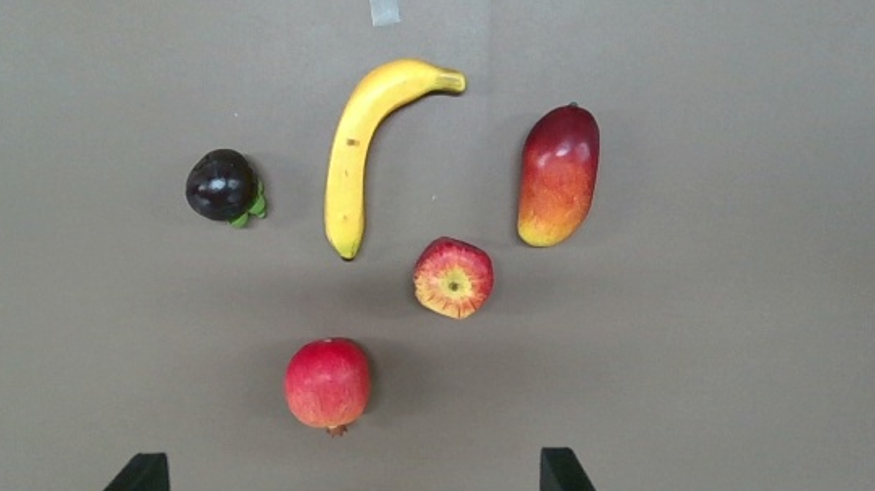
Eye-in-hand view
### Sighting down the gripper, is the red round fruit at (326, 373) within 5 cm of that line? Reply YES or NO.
NO

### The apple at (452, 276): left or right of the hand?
right

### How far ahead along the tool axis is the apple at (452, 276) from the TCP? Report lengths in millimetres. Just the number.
357

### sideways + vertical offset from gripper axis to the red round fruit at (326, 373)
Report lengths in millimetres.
52 left, then 96 down

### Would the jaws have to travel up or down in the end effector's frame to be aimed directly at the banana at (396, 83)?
up

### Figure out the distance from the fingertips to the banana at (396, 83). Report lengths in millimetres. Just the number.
404

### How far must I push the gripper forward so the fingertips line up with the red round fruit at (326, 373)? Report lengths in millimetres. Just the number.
368

